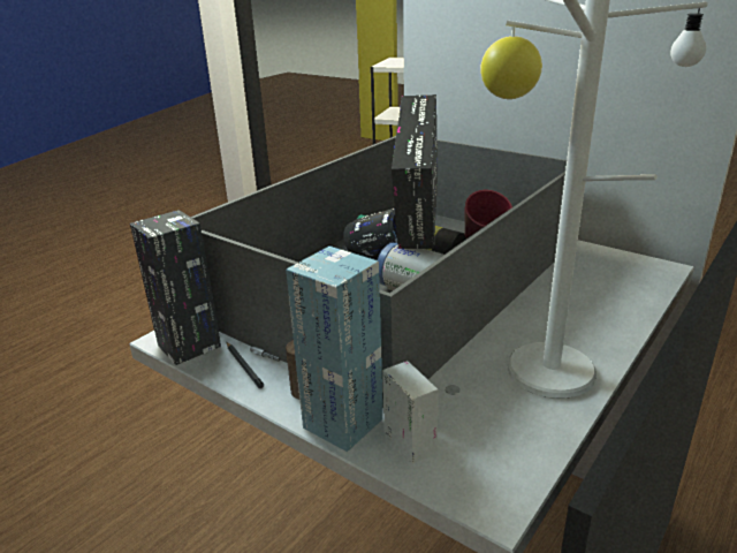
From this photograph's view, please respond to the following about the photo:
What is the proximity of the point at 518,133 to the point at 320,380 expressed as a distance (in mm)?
772

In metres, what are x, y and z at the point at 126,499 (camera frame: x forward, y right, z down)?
(1.489, -0.584, 0.537)

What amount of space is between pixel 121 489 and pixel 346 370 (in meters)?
1.103

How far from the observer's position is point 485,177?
4.126 feet

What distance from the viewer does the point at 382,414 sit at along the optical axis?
0.775m

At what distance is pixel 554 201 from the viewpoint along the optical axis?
3.500 feet

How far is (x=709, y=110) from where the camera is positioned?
1.030 m

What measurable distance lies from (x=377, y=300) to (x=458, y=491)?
0.226 m

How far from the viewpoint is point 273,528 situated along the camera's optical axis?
4.592 ft

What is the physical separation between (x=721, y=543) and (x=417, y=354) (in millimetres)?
988

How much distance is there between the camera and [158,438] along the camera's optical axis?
167.6 cm

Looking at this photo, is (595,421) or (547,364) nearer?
(595,421)

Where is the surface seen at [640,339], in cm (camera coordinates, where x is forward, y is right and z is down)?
(91.8, 40.5, 9.3)

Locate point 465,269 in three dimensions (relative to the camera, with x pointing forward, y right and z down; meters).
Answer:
(0.853, 0.134, -0.010)

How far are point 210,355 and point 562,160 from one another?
717 millimetres

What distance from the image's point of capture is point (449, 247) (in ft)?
3.672

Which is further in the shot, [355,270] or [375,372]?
[375,372]

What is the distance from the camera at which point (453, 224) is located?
132.1cm

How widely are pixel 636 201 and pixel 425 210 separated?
1.514 ft

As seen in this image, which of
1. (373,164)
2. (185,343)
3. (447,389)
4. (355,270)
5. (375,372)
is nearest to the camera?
(355,270)

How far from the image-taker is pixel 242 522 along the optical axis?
1.417 meters

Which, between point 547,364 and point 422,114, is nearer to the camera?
point 547,364

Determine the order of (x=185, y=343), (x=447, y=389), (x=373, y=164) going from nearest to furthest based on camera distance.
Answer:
1. (x=447, y=389)
2. (x=185, y=343)
3. (x=373, y=164)
